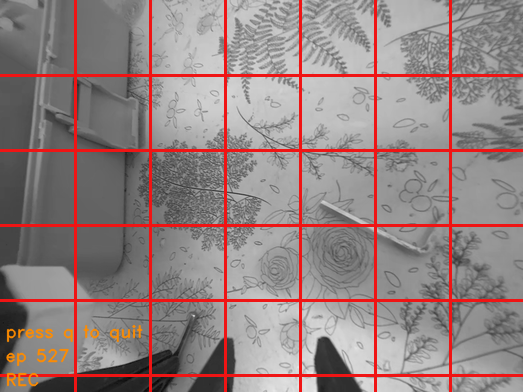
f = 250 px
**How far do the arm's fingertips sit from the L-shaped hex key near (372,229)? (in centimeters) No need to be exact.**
8

